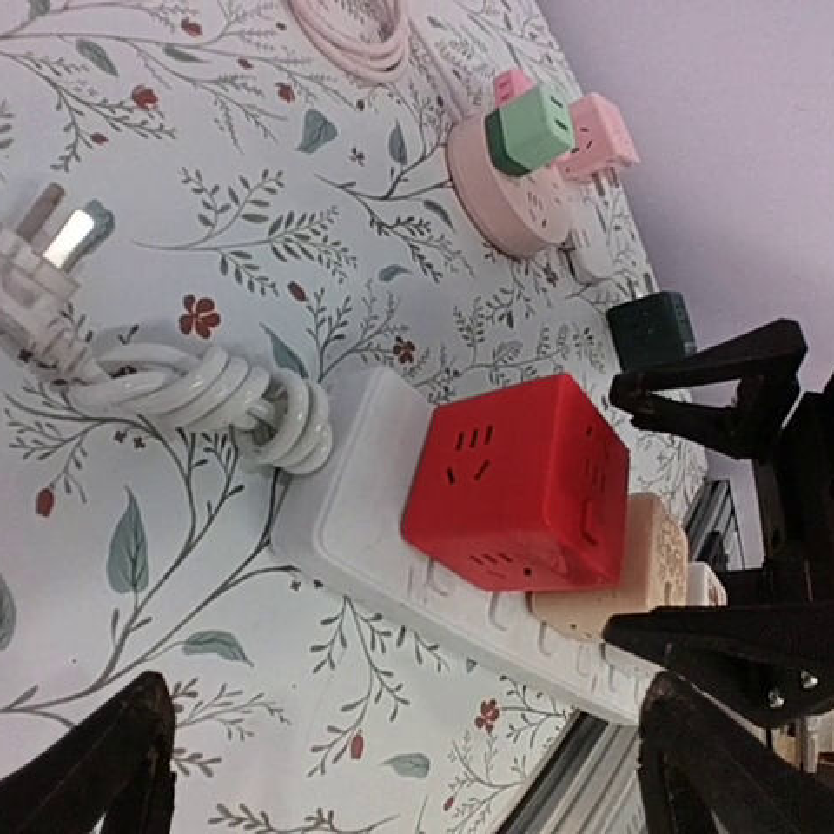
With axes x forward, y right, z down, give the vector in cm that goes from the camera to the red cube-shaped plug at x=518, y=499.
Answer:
17.8, 3.4, 2.8
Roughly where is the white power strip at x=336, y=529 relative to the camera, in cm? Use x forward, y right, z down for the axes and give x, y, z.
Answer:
18.6, -2.3, 3.9
